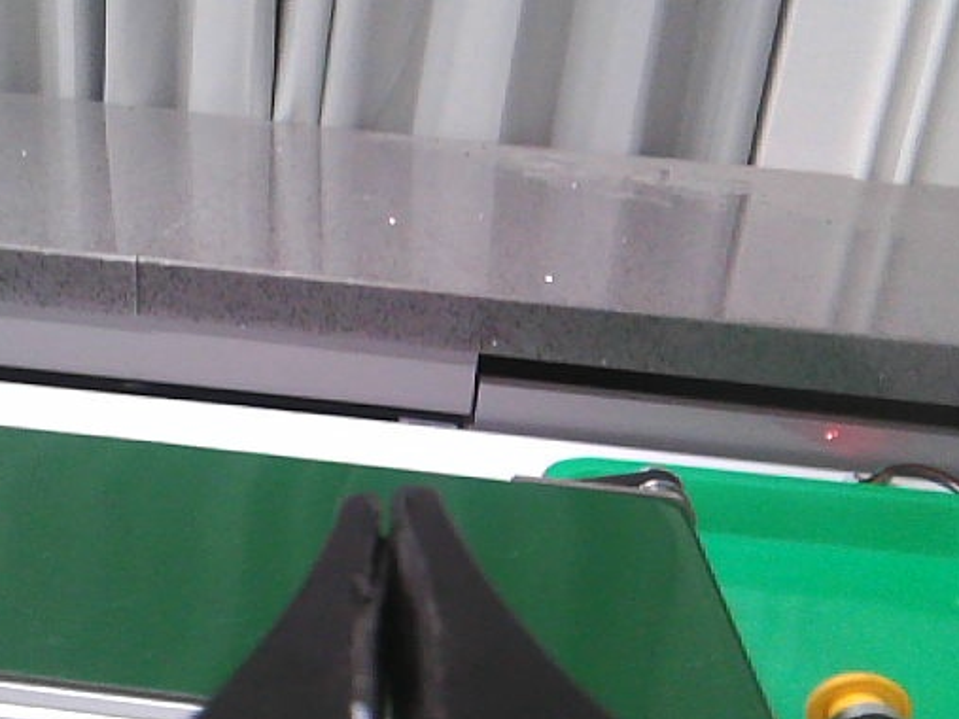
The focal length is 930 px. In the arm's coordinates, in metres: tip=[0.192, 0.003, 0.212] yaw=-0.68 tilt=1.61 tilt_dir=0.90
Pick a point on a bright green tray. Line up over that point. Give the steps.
Bright green tray: at (840, 578)
Spot straight below the gripper: below the picture
Error right in the picture ≈ 0.231 m
Error up in the picture ≈ 0.318 m
Picture right, in the arm's axes = (cos(yaw), sin(yaw)) = (cos(-0.68), sin(-0.68)) = (0.778, -0.629)
Picture up, in the arm's axes = (-sin(yaw), cos(yaw)) = (0.629, 0.778)
Move = error right × picture right + error up × picture up = 0.231 × (0.778, -0.629) + 0.318 × (0.629, 0.778) = (0.380, 0.102) m
Target = tip + move = (0.192, 0.003) + (0.380, 0.102) = (0.572, 0.105) m
Length of the move = √(0.380² + 0.102²) = 0.393 m
Lined up already (within 0.02 m)? 0.393 ≥ 0.02, so no
